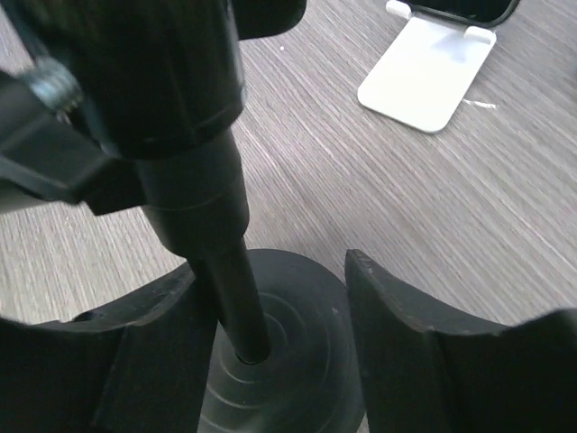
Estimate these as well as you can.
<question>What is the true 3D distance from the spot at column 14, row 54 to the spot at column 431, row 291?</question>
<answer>~40.3 cm</answer>
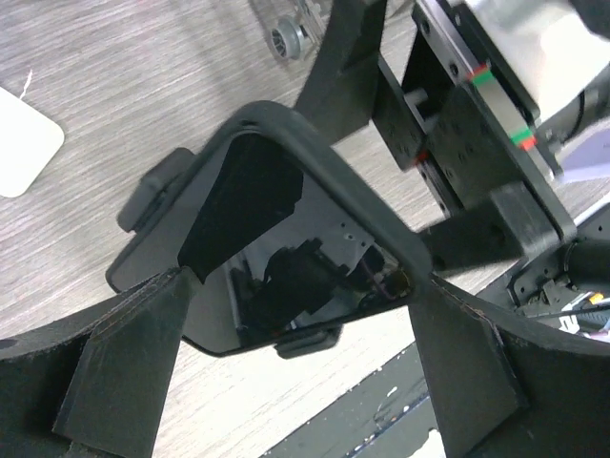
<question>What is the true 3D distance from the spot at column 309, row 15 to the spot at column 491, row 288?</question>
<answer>~34.3 cm</answer>
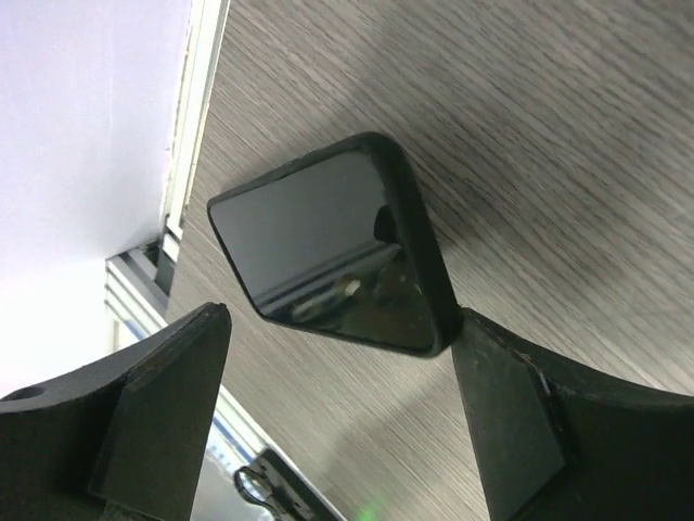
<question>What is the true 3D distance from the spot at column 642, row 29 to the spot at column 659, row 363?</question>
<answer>~10.0 cm</answer>
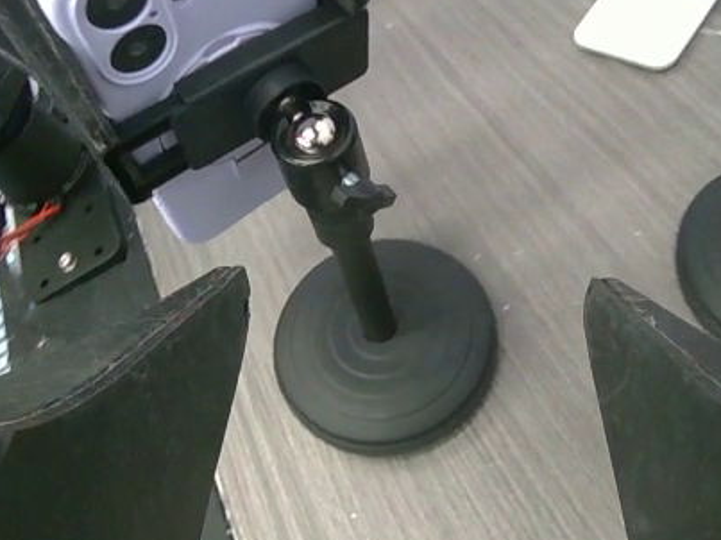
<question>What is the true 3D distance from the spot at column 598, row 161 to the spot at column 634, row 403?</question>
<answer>~28.8 cm</answer>
